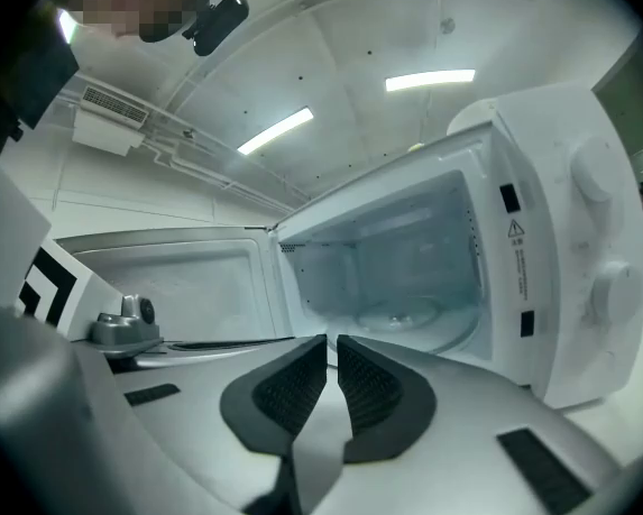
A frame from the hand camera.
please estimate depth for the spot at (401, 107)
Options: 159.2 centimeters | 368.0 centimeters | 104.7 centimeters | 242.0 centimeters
242.0 centimeters
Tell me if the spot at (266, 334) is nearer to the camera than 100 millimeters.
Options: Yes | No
No
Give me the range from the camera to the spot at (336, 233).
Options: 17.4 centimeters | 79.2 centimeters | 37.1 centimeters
37.1 centimeters
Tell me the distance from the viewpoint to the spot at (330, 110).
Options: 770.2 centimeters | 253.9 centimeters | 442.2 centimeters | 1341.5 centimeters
253.9 centimeters
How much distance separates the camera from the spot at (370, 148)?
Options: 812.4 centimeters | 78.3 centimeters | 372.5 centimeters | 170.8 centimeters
372.5 centimeters
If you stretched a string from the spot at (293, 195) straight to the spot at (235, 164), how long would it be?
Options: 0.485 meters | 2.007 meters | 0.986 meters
2.007 meters
